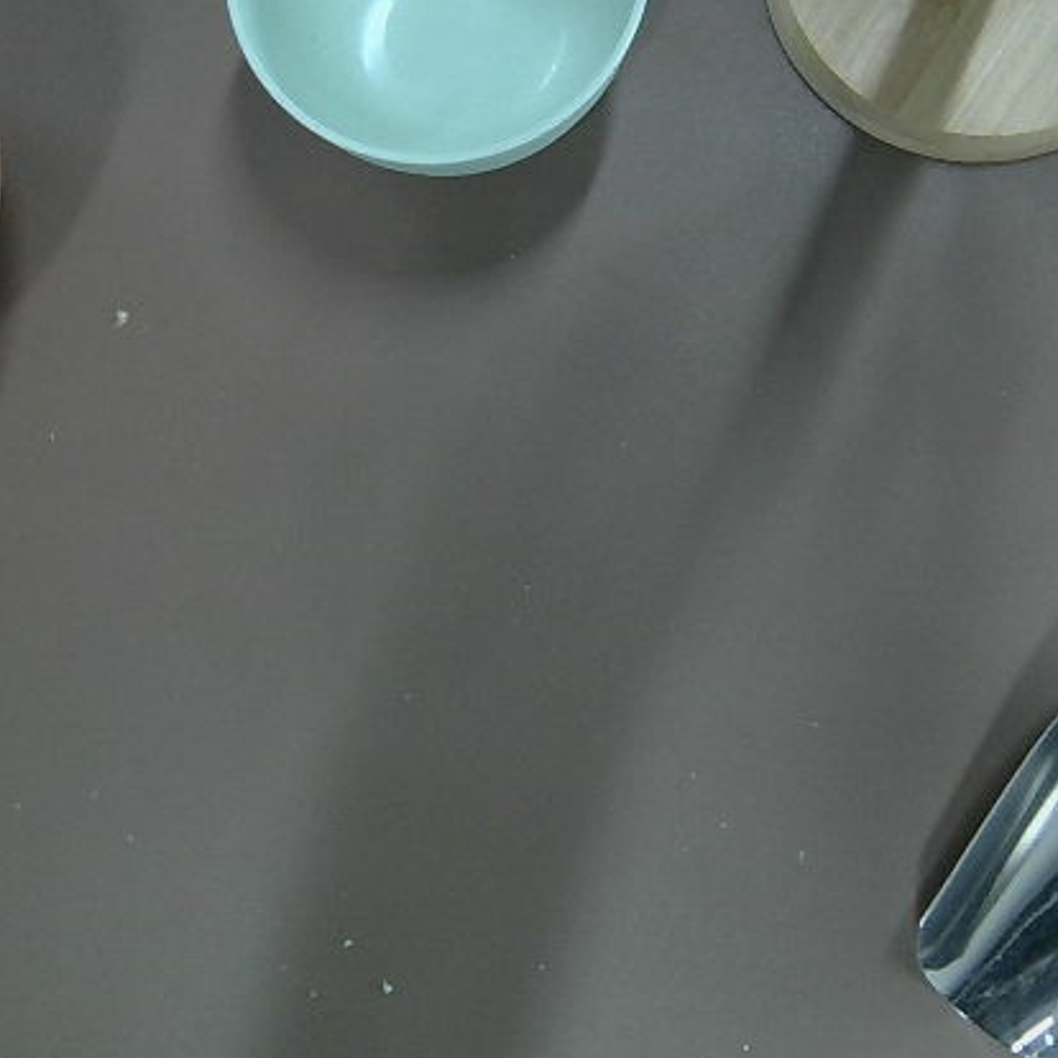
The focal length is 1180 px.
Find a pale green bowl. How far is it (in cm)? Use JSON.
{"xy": [438, 16], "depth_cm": 41.8}
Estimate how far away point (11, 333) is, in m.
0.422
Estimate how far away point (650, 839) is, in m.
0.390
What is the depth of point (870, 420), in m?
0.402
